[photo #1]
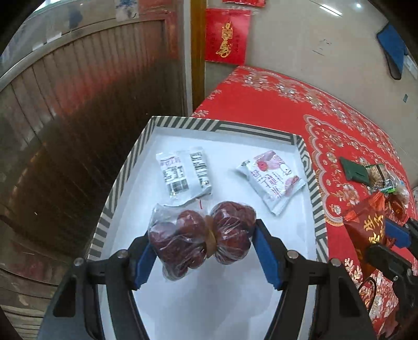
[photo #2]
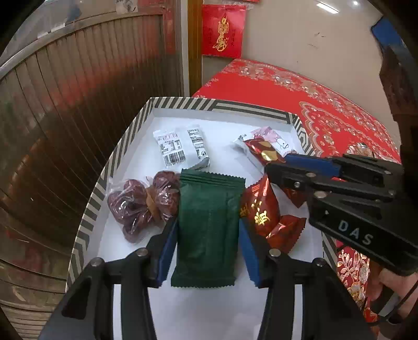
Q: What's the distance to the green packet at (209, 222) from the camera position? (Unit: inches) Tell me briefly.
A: I'd say 5 inches.
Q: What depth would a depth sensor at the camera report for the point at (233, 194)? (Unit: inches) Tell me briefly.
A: About 5 inches.
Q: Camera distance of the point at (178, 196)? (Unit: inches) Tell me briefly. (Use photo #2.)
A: Close to 5 inches.
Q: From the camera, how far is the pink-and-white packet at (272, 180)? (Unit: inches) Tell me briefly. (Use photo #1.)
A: It's about 7 inches away.
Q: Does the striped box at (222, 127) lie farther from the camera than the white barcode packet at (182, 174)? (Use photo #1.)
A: Yes.
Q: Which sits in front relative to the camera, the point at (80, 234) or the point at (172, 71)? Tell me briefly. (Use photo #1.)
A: Pretty sure it's the point at (80, 234).
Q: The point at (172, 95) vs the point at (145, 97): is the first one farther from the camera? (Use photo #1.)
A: Yes.
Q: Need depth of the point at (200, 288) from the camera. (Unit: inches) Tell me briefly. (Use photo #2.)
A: That's 4 inches.
